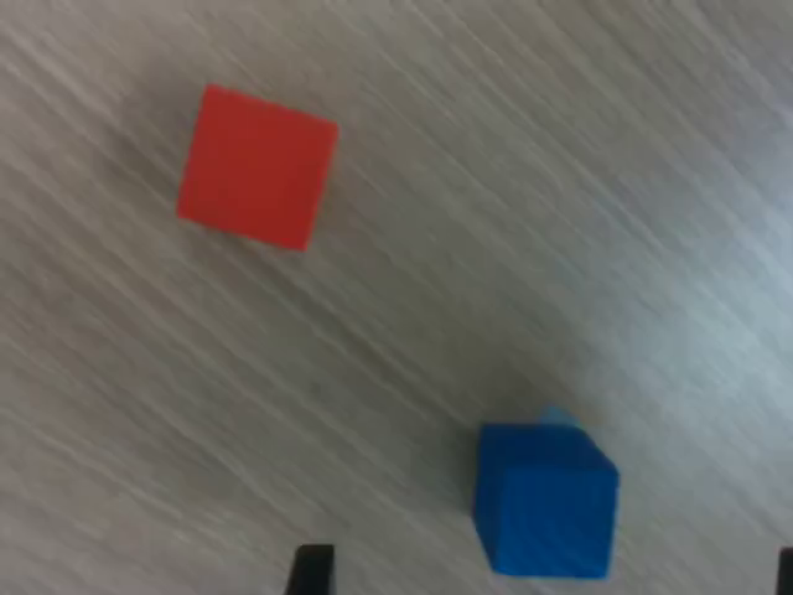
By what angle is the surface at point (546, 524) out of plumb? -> 89°
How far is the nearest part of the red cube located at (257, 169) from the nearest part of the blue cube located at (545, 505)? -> 61 millimeters
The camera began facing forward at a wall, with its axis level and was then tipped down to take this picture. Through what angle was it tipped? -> 78°
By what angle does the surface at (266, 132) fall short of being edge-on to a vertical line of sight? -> 88°
